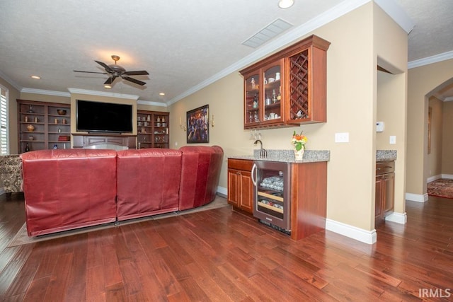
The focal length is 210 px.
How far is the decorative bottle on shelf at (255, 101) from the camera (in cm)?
354.9
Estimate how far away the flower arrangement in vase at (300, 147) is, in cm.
280.3
